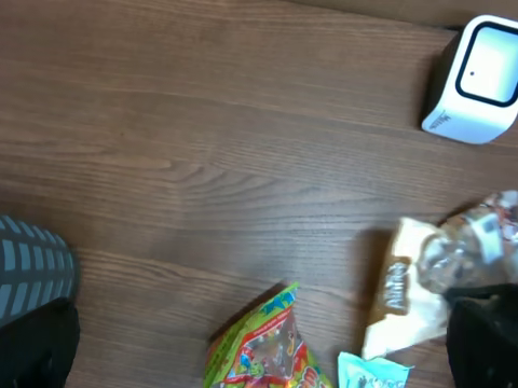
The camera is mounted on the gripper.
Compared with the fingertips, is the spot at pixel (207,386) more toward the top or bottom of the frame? Bottom.
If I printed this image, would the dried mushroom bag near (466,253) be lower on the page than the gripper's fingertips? No.
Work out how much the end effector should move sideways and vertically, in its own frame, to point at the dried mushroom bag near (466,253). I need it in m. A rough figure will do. Right by 0.24 m and down by 0.16 m.
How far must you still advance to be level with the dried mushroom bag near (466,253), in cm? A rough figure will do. Roughly 26 cm.
